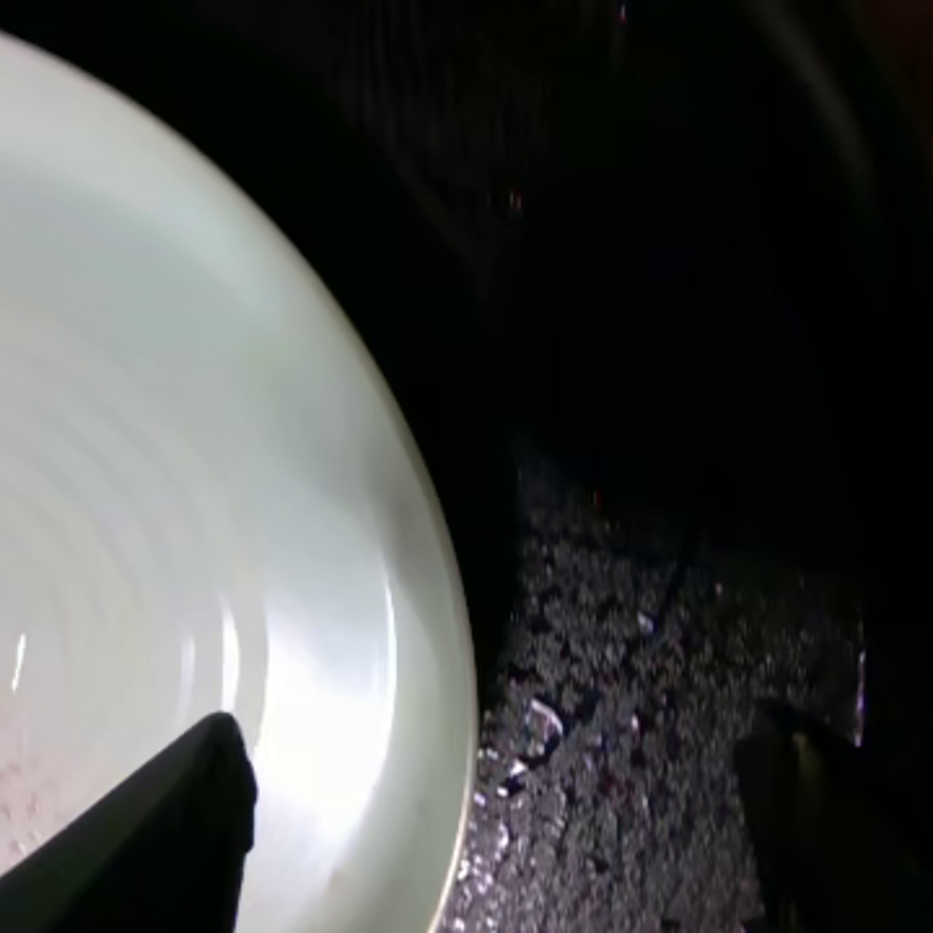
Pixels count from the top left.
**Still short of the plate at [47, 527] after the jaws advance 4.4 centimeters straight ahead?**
No.

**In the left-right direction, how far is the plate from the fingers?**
5.7 centimeters to the left.

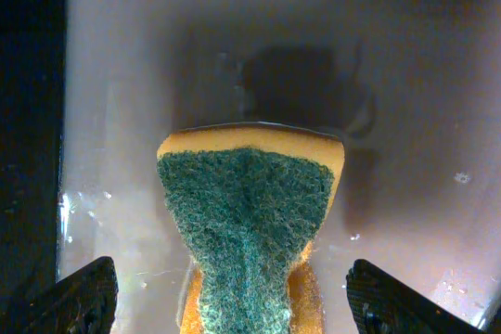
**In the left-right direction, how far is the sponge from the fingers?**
0.6 centimeters to the right.

